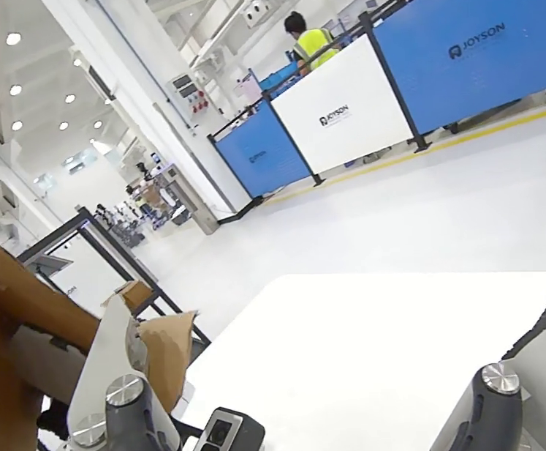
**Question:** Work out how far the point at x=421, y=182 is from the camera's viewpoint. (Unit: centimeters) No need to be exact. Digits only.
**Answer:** 254

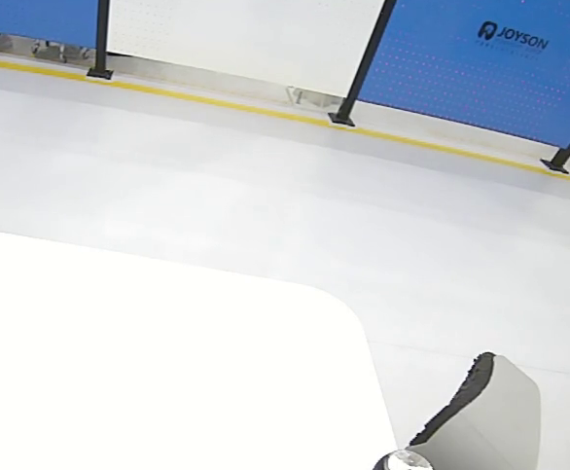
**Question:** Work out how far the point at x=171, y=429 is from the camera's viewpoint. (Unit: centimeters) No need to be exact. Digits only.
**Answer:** 29

